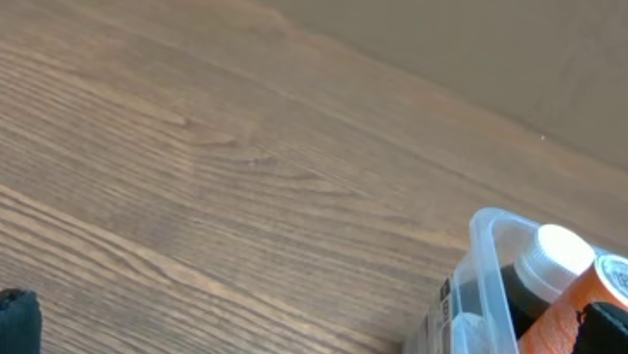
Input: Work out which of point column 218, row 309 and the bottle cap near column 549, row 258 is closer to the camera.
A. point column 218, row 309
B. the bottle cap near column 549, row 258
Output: B. the bottle cap near column 549, row 258
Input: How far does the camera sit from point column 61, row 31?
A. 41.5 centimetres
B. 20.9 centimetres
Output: A. 41.5 centimetres
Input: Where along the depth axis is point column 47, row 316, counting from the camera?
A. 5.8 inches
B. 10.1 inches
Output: B. 10.1 inches
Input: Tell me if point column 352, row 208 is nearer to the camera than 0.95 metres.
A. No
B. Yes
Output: B. Yes
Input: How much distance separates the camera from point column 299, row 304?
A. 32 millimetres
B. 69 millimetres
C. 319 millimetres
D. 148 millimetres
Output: C. 319 millimetres
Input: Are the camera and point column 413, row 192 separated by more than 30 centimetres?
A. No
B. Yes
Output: B. Yes
